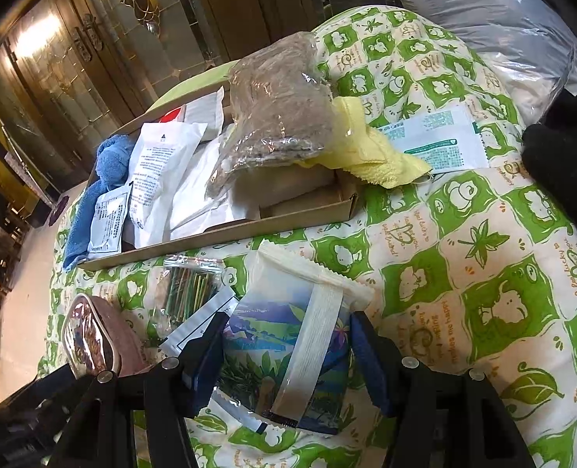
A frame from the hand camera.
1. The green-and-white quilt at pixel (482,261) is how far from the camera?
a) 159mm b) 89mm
b
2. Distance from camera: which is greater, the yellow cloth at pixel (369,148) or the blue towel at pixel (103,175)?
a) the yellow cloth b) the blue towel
b
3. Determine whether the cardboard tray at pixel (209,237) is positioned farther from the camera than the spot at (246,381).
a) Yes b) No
a
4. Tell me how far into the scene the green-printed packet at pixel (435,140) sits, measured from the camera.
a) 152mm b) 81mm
a
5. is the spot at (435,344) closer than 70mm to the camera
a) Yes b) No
b
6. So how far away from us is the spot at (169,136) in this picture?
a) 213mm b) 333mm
a
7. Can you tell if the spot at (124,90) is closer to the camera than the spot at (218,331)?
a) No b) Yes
a
